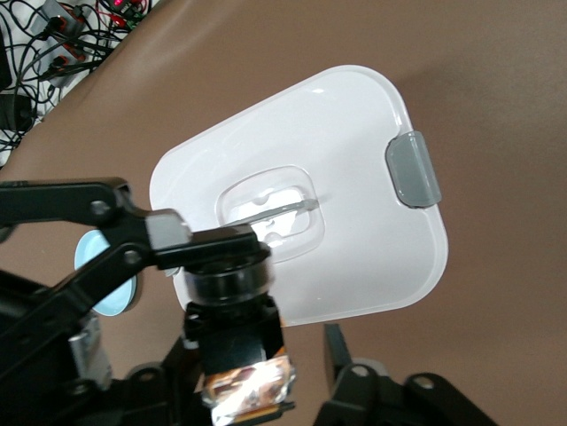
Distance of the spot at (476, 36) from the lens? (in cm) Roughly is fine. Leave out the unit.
40

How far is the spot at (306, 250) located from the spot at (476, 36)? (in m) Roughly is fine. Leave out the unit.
0.32

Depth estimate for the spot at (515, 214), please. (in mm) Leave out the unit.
400

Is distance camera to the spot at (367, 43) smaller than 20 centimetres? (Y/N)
N

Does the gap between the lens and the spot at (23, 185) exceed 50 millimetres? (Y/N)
Y

